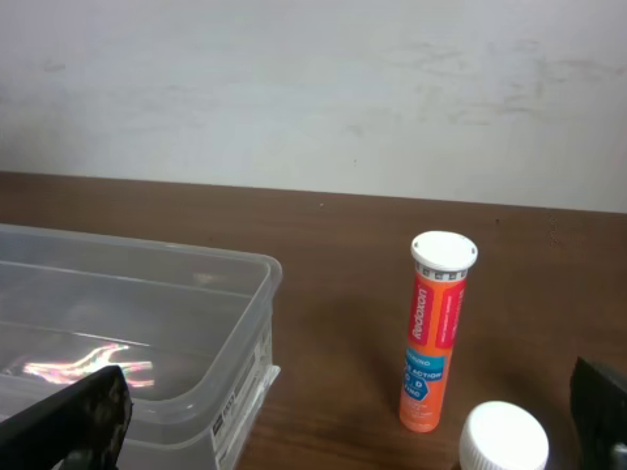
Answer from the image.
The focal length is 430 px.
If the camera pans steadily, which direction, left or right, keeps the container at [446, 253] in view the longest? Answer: Right
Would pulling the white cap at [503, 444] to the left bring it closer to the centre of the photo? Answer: Yes
